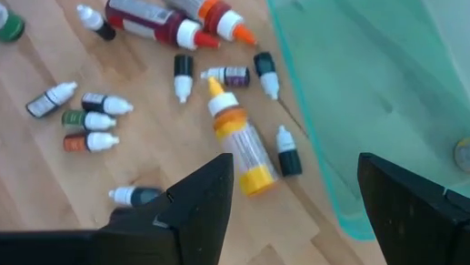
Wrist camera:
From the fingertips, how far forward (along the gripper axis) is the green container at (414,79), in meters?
0.203 m
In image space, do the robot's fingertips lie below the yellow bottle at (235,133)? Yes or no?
yes
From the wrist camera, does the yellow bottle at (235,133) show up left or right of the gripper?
left
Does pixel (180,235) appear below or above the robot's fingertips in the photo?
below
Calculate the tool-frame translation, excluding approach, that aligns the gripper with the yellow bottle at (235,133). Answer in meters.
0.044 m to the left / 0.048 m down
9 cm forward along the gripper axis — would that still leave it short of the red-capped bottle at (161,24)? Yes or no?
yes
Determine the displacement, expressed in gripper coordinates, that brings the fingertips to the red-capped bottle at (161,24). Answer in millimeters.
122 mm to the left / 41 mm up / 208 mm forward
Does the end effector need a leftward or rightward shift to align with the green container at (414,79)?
right
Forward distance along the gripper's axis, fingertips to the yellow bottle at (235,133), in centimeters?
14.4 cm
